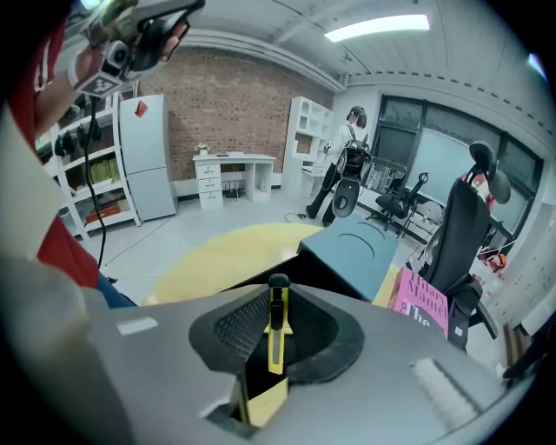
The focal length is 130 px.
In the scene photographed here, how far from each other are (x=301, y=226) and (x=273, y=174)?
2.547m

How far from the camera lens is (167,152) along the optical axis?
1259 mm

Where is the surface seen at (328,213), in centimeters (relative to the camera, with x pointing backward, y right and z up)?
(-169.9, 64.1, 8.7)

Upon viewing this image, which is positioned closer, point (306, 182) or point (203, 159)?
point (203, 159)

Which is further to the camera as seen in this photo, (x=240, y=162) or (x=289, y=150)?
(x=289, y=150)

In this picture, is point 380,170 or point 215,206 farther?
point 380,170

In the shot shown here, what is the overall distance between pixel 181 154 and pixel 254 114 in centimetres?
138.8

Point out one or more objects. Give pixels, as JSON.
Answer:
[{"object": "yellow utility knife", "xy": [275, 335]}]

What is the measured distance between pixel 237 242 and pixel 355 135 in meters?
1.515

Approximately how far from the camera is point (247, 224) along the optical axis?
1617 millimetres

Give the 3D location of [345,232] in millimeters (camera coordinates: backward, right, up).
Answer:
(-271, 142, -28)

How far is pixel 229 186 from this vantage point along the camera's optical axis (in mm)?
2273

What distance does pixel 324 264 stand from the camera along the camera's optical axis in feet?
0.644

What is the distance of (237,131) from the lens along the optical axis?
189.9cm

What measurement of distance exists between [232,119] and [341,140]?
1.731 m

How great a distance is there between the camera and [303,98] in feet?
6.037

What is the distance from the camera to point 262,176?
227.7cm

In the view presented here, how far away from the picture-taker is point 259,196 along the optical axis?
2.236m
